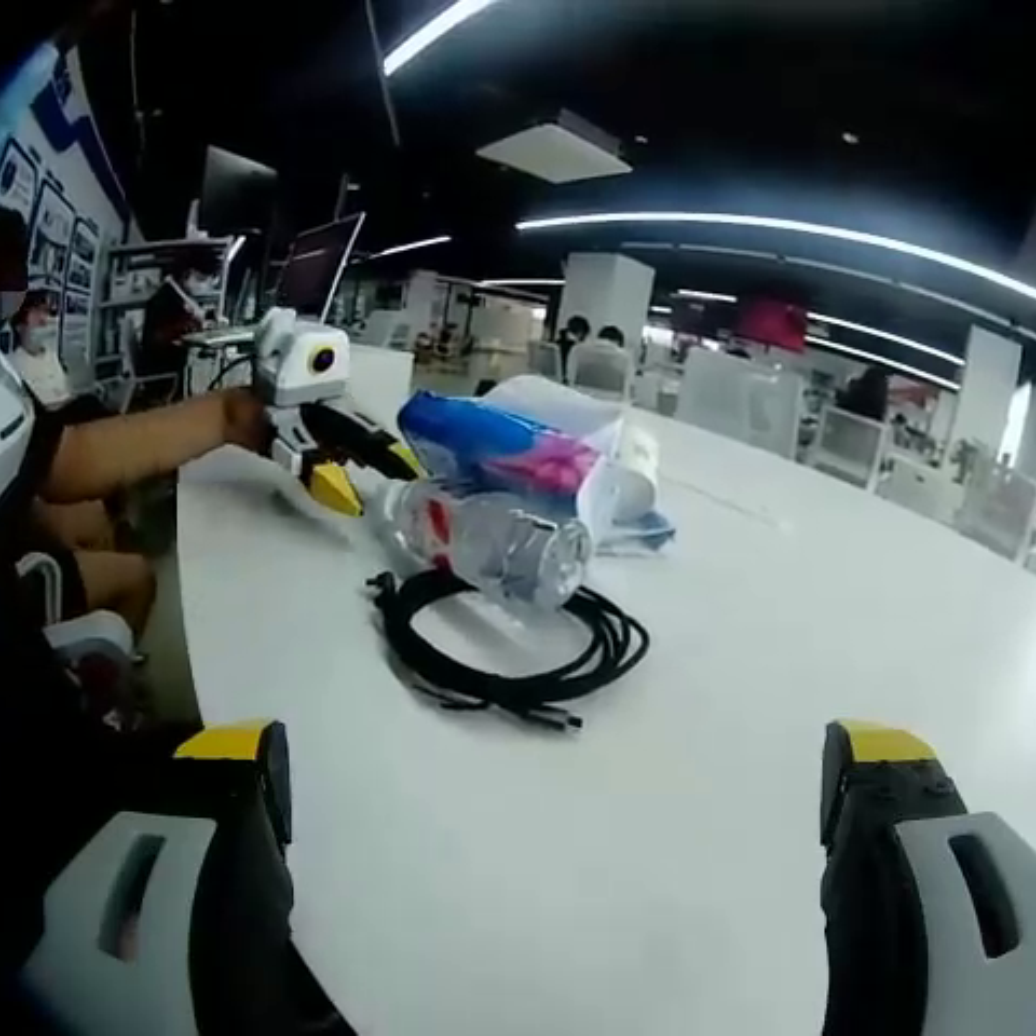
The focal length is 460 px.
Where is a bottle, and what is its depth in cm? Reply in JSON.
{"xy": [527, 560], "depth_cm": 24.0}
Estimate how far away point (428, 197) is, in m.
3.601
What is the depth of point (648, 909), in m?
0.113
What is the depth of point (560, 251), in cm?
441.3
